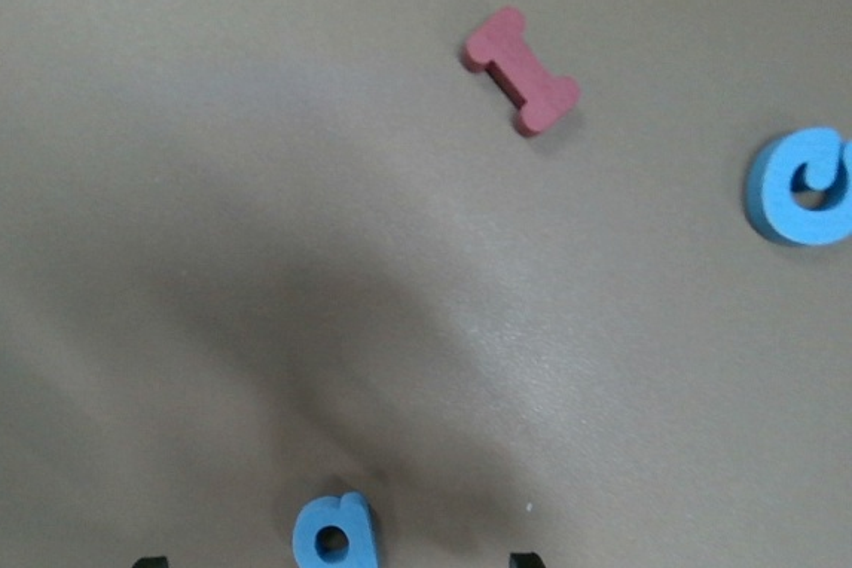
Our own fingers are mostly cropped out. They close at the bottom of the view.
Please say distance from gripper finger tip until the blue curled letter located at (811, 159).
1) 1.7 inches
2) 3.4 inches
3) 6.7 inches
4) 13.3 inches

3

